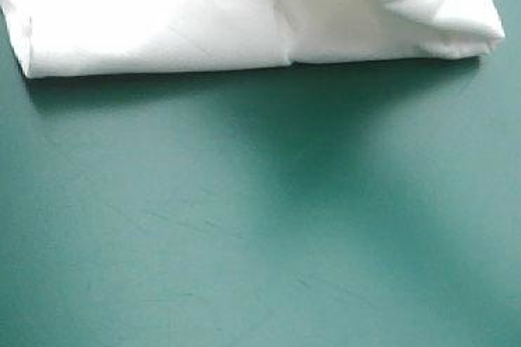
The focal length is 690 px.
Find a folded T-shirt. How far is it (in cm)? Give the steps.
Location: (246, 17)
Edges: (6, 24), (502, 24)
Apparent size = 502 - 6 = 496 px
Physical size ≈ 29.1 cm
Depth = focal length * physical size / apparent size = 690 * 29.1 / 496 = 40.5 cm
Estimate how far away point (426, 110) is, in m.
0.415
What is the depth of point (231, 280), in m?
0.365
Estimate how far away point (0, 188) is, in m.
0.361
